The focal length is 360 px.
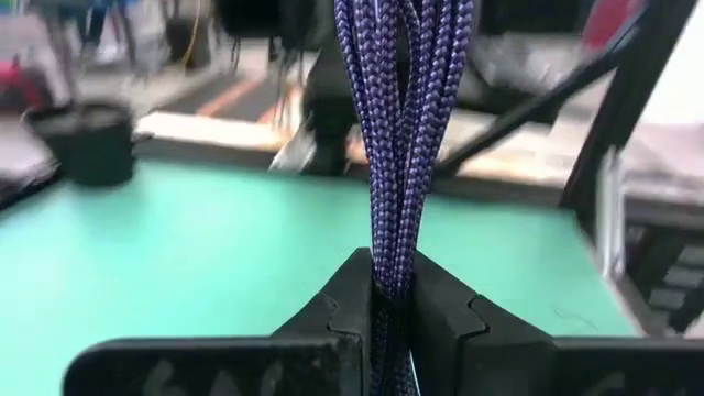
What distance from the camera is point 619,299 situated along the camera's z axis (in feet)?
1.25

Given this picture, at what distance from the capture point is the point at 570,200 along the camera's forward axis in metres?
0.50

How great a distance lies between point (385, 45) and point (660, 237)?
1.943ft

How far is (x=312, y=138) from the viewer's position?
538 mm

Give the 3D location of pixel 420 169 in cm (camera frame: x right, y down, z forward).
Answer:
(1.7, -0.8, 9.3)

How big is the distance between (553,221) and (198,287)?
46.2cm

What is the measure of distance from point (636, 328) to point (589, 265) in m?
0.09

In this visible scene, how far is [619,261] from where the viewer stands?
0.42 meters

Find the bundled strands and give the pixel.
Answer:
(387,288)

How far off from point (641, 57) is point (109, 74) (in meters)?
4.44

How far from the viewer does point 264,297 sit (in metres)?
0.35

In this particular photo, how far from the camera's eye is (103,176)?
48.2 cm

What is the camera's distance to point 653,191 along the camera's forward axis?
54.0 cm

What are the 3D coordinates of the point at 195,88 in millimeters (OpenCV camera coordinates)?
(-1536, -1082, 3399)

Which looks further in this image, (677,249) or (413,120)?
(677,249)

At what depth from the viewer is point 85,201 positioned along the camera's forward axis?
46.8 cm

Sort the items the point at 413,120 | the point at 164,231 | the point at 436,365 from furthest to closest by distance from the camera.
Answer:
1. the point at 164,231
2. the point at 413,120
3. the point at 436,365

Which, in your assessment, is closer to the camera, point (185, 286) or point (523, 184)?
point (185, 286)
